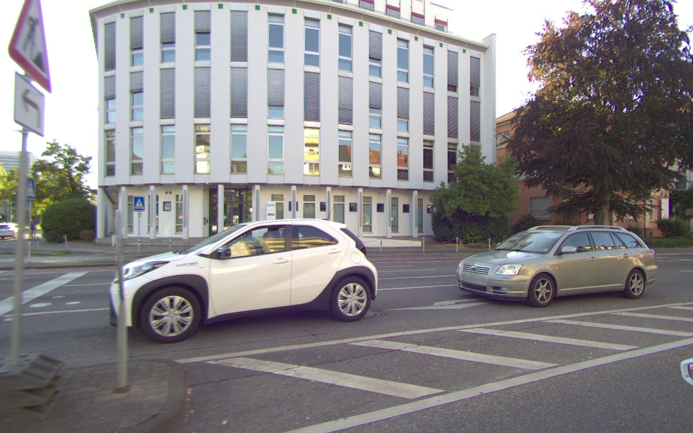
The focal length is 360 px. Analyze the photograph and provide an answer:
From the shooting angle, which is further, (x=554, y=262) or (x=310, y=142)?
(x=310, y=142)

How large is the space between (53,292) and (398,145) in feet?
85.7

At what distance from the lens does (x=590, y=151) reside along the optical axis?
2257 centimetres

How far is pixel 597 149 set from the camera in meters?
22.1

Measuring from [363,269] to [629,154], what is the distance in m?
24.7

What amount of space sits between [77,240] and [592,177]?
1403 inches

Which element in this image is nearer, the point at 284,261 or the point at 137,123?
the point at 284,261

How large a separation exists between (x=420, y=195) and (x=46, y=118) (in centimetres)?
2842

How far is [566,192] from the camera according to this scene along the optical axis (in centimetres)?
2954

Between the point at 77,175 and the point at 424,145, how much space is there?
43169mm

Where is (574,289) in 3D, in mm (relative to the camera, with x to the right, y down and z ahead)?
(4504, 1385, 7114)

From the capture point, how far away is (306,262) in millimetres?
5152

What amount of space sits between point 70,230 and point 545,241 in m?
31.4

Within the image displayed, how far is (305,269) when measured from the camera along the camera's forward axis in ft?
16.8

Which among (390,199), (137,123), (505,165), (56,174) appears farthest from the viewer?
(56,174)

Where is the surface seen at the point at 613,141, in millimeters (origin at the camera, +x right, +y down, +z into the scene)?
(16955, -4553, 22893)

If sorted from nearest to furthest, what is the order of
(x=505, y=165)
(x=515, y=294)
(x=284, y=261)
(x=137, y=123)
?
(x=284, y=261) < (x=515, y=294) < (x=505, y=165) < (x=137, y=123)

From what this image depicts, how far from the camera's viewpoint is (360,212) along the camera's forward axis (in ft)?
85.3

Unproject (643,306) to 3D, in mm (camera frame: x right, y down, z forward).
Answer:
(5368, 1563, 6490)

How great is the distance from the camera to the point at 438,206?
2470 cm

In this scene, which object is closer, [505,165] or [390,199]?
[505,165]

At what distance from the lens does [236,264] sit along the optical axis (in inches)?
186

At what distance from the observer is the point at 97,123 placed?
84.6 ft
